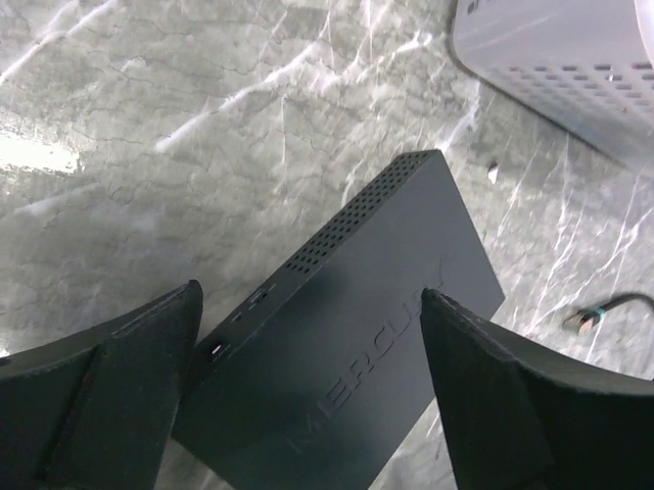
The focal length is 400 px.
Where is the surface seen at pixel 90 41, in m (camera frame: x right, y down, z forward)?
(-0.076, -0.067, 0.127)

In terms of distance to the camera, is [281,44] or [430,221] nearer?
[281,44]

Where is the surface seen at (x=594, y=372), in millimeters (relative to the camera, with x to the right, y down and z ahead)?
(51, 24, 76)

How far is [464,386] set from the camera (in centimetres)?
10.4

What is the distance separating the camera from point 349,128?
0.610 feet

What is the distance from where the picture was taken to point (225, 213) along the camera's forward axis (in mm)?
157

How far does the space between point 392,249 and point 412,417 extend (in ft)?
0.263

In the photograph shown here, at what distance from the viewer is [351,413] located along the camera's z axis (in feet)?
0.545

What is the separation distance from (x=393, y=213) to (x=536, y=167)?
16.1 centimetres

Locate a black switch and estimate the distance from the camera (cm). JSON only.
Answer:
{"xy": [358, 347], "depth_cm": 16.6}

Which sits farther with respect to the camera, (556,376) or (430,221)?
(430,221)

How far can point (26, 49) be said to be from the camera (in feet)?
0.390

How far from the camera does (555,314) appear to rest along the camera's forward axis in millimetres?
309

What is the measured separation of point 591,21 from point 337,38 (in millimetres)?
97

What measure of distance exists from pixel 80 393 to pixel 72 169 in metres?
0.081

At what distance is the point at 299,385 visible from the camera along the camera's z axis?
0.152 m

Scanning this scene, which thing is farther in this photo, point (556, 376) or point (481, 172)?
point (481, 172)

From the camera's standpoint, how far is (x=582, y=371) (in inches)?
2.98
